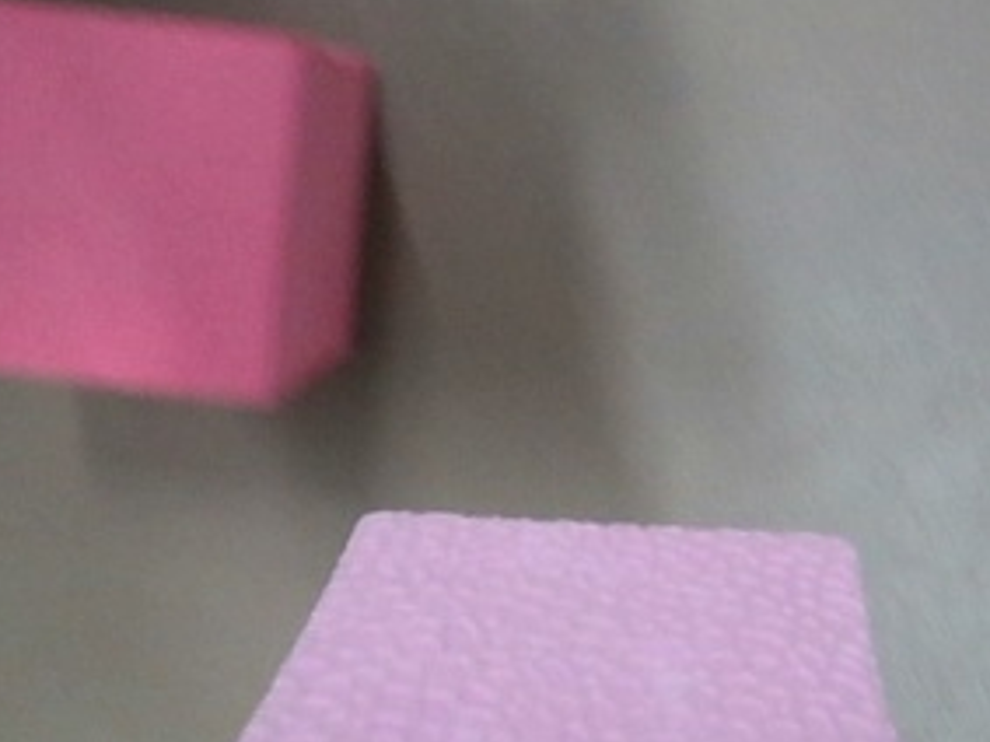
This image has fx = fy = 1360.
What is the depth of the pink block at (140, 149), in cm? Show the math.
Real size ≈ 6.0 cm
Opposite edges: (112, 386), (157, 14)
Size in pixels = √((157 − 112)² + (386 − 14)²) = 375 px
Depth = focal length × real size ÷ size in pixels = 1360 × 6.0 ÷ 375 = 21.8 cm
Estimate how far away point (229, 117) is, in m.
0.214
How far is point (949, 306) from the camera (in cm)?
27.7
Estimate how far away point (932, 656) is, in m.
0.284
